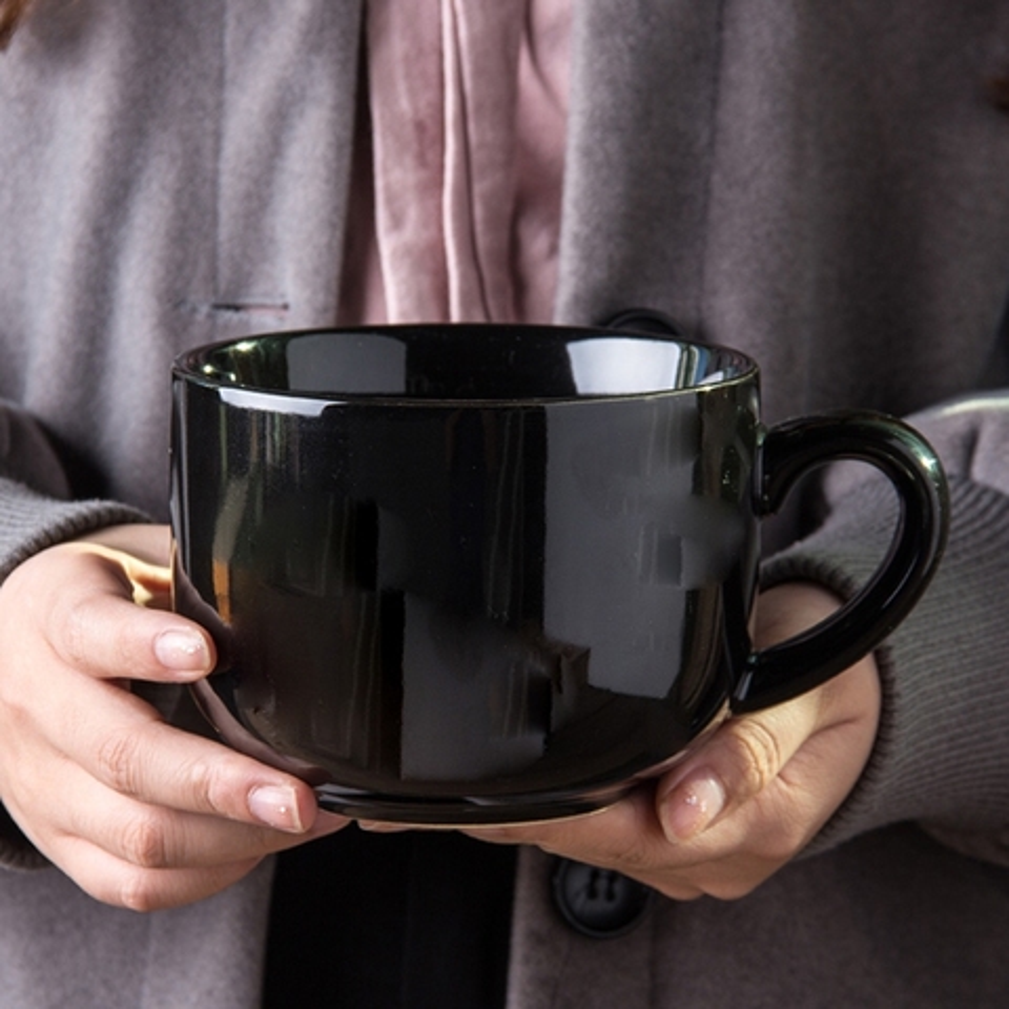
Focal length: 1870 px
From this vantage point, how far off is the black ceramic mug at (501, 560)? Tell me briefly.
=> Approximately 39.3 centimeters.
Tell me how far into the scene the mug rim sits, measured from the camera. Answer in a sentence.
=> That's 39.2 centimeters.
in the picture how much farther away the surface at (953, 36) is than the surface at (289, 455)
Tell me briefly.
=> Around 25.5 centimeters, I think.
